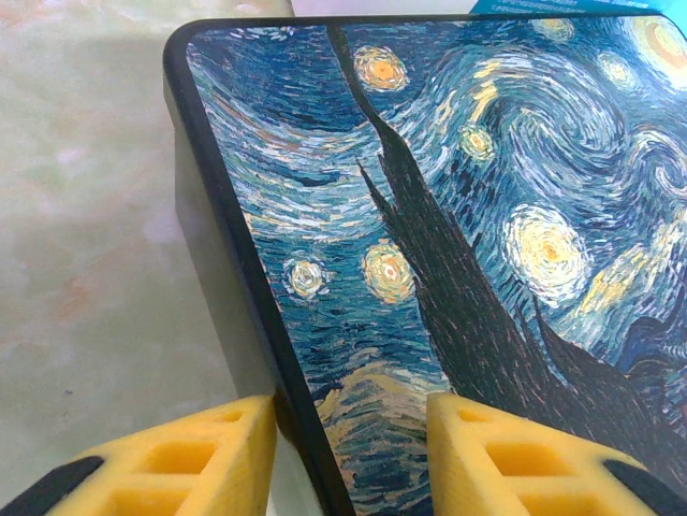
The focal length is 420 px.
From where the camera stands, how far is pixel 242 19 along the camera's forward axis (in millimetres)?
110

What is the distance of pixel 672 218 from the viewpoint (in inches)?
5.76

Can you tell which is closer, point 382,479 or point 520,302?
point 382,479

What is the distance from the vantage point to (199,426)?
0.074 metres

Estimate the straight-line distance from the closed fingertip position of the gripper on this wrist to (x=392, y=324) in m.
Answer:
0.018

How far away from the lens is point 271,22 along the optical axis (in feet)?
0.370

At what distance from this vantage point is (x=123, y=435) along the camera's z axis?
0.145 metres

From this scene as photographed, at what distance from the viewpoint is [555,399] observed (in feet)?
0.348

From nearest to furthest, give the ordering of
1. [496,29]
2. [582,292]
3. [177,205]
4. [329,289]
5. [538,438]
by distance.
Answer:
[538,438]
[329,289]
[582,292]
[496,29]
[177,205]

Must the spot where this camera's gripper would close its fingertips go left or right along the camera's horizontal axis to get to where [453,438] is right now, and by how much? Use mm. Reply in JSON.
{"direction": "right", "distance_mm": 18}

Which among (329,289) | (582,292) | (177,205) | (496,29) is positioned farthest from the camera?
(177,205)

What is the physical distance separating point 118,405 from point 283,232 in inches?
4.04

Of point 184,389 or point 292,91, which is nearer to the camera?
point 292,91

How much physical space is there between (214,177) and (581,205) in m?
0.110

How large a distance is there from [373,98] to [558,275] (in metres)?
0.072

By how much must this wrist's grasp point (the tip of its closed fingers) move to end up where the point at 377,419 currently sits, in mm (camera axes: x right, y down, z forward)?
(6, 4, -7)

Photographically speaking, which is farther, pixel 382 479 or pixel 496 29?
pixel 496 29

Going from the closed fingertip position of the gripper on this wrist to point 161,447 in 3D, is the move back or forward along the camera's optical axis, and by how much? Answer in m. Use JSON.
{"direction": "back", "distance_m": 0.025}

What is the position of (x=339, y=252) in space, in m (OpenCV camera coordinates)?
(-0.001, -0.001, 0.097)

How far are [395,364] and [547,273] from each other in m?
0.056

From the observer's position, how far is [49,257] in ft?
0.510

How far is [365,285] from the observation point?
0.318 feet

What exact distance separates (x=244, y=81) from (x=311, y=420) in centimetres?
8.1

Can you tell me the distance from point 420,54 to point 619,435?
0.121m

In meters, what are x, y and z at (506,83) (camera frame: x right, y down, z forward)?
(0.054, -0.057, 0.138)

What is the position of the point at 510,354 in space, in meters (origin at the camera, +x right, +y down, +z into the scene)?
(0.042, 0.024, 0.105)

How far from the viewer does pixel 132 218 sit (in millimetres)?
170
